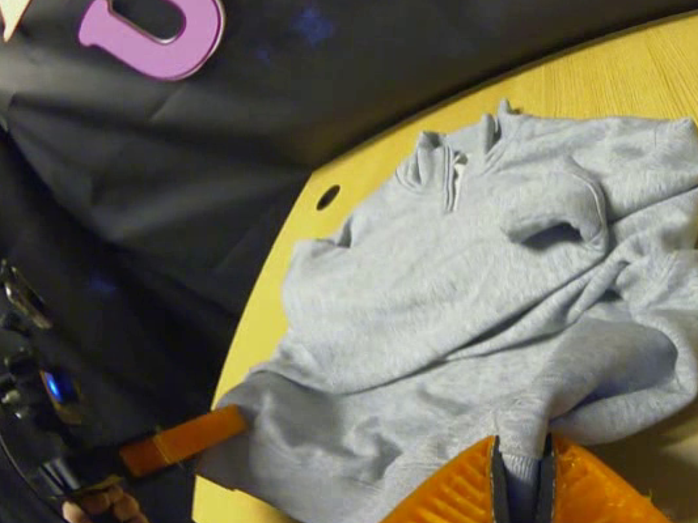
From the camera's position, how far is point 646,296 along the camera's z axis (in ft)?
0.60

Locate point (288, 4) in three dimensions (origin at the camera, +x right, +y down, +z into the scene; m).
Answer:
(-0.125, -0.378, 0.471)

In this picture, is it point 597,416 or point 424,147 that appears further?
point 424,147

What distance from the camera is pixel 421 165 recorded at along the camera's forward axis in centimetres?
47.4

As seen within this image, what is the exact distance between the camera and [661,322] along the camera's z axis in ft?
0.47

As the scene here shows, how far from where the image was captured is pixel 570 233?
0.729 ft

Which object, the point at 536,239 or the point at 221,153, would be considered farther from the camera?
the point at 221,153

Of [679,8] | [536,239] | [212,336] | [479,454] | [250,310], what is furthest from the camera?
[212,336]

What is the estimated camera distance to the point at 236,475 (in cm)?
26.8

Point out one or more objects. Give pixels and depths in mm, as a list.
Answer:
- sweatshirt (495, 297): 248 mm

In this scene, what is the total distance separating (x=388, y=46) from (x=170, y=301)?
84.4cm

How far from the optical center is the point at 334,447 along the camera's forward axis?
0.28 m

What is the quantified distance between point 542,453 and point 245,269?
937 mm

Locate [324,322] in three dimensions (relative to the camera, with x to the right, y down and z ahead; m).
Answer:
(-0.024, 0.059, 0.369)

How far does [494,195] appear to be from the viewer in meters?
0.34

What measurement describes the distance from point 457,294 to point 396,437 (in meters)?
0.12

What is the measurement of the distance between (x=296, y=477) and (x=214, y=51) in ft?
2.03

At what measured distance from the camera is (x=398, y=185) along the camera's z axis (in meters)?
0.49
